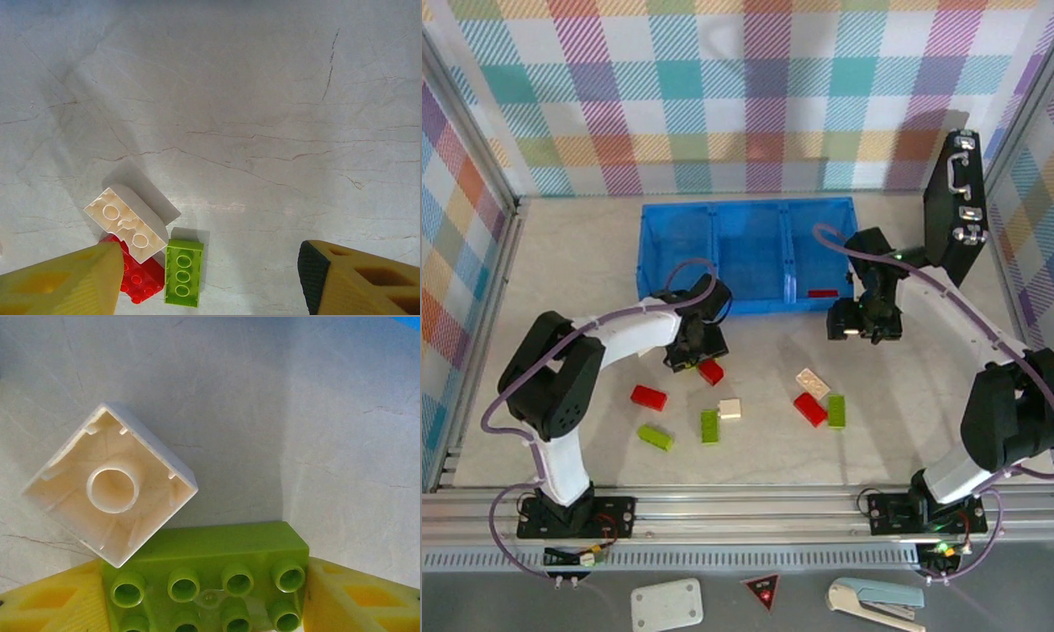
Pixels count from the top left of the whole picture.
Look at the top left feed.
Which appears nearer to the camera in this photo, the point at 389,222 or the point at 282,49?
the point at 282,49

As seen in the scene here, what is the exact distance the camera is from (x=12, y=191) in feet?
0.74

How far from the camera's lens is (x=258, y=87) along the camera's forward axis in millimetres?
181

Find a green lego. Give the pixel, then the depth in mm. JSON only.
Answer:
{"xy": [182, 270], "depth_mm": 221}

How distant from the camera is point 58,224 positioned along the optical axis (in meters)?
0.23

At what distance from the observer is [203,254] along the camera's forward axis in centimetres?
22.9

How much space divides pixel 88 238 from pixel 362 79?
0.26 metres

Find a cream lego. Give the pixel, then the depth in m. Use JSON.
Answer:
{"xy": [128, 223], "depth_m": 0.202}

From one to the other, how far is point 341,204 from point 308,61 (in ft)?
0.37

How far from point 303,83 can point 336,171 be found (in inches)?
2.84

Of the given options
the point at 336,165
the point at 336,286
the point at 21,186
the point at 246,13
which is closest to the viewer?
the point at 336,286

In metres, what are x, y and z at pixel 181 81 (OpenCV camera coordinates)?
(-0.018, -0.055, 0.184)

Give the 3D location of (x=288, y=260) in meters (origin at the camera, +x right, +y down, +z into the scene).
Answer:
(0.071, 0.089, 0.223)

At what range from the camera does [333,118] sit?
0.18 m

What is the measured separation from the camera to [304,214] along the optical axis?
20.8 cm

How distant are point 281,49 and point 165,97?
0.09 metres

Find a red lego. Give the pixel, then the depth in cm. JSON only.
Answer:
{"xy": [139, 277], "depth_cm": 21.4}

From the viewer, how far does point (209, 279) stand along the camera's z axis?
23.7 centimetres

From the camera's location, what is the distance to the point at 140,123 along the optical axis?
19.7cm

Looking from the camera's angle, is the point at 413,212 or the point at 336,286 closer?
the point at 336,286
